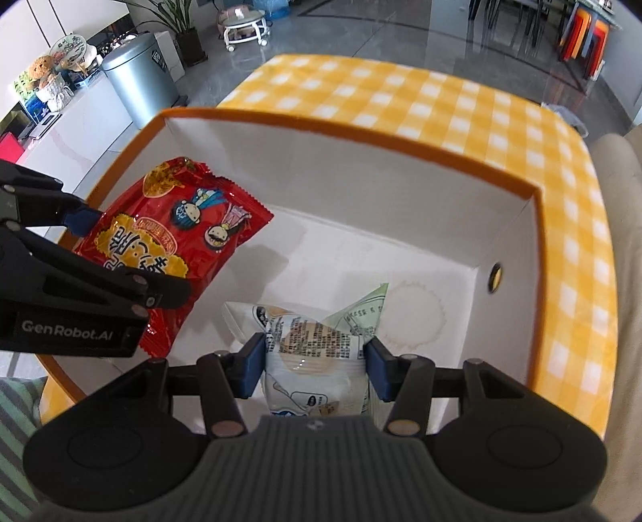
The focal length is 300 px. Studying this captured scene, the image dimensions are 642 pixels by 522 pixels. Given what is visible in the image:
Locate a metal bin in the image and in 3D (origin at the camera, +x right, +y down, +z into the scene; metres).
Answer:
(141, 80), at (-0.683, -0.736, 0.836)

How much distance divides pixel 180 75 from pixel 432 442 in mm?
1760

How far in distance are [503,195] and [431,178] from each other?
48mm

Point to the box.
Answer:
(360, 193)

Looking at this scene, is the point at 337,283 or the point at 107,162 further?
the point at 107,162

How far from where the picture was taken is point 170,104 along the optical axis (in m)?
1.019

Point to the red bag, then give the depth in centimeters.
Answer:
(176, 237), 15.8 centimeters

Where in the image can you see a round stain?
(415,313)

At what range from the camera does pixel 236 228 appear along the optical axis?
0.578 ft

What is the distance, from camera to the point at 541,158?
29.0 cm

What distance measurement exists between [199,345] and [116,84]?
1.212 m

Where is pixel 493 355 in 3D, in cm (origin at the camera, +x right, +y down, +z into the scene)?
(10.5, 5.1, 15.2)

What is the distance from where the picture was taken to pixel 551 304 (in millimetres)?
216

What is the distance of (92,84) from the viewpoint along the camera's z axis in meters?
0.813

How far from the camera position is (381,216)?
229 millimetres

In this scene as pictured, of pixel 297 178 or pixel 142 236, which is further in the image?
pixel 297 178

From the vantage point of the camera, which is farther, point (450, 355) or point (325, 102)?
point (325, 102)

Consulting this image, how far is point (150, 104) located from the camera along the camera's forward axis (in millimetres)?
952

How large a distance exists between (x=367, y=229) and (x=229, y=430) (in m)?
0.218

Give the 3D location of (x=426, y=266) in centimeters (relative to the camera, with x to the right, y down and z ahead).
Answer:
(9.1, -0.3, 24.1)

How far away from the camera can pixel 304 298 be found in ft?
0.787
